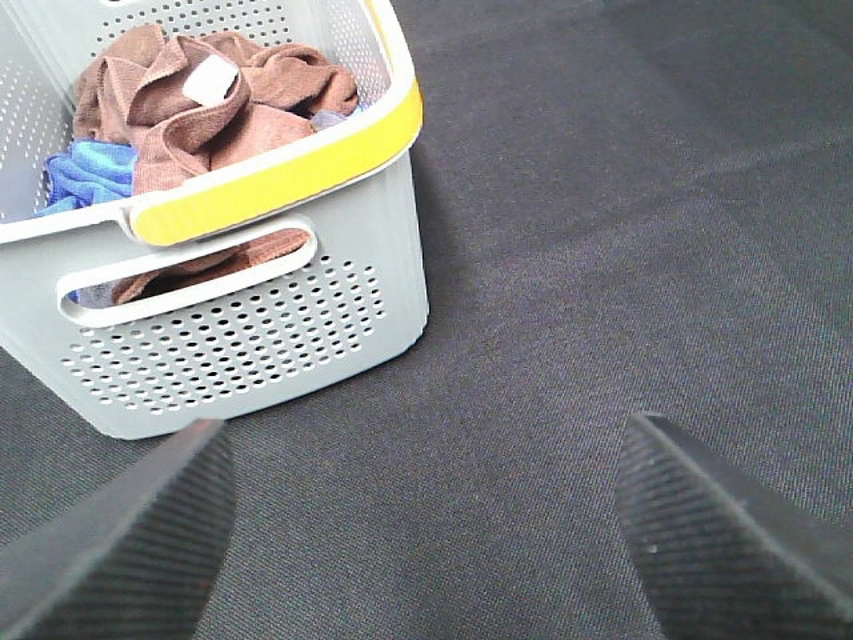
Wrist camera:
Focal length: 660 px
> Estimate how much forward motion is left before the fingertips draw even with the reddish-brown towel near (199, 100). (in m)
about 0.369 m
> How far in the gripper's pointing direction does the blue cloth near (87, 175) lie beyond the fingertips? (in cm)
about 37.5 cm
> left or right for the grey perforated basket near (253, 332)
left
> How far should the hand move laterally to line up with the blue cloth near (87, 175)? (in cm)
23.6 cm to the left
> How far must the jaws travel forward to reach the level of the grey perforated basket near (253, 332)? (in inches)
about 9.2 in
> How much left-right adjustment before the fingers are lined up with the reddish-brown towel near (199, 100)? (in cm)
14.8 cm to the left
